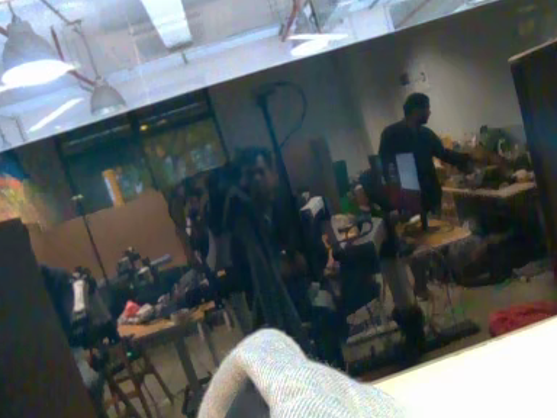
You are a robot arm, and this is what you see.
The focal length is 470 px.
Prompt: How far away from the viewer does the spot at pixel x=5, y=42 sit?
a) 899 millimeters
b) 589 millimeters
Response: b) 589 millimeters

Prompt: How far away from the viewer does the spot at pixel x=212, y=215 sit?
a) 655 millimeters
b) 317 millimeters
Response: a) 655 millimeters

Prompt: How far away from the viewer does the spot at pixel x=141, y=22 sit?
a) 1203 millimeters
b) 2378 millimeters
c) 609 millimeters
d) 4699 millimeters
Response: c) 609 millimeters

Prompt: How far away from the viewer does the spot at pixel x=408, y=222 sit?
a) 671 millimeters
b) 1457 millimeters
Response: a) 671 millimeters

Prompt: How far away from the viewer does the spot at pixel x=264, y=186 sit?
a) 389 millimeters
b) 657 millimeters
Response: b) 657 millimeters

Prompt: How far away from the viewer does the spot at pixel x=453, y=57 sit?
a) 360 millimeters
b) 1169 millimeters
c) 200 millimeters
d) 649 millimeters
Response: d) 649 millimeters

